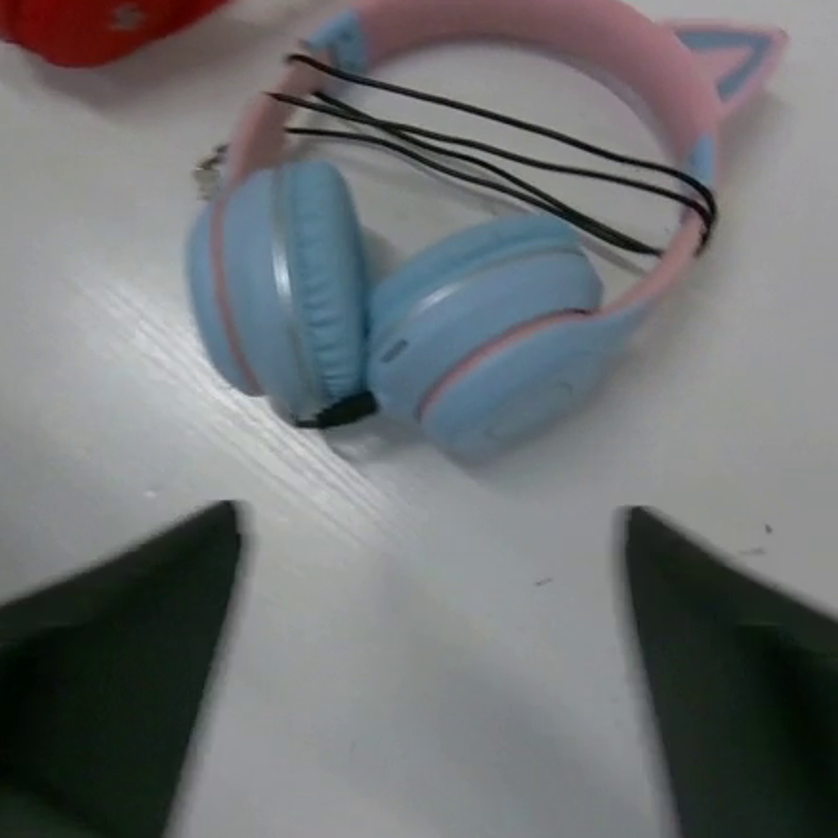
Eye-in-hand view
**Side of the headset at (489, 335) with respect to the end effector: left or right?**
right

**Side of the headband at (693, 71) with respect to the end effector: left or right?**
right

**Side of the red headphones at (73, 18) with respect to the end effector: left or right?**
left

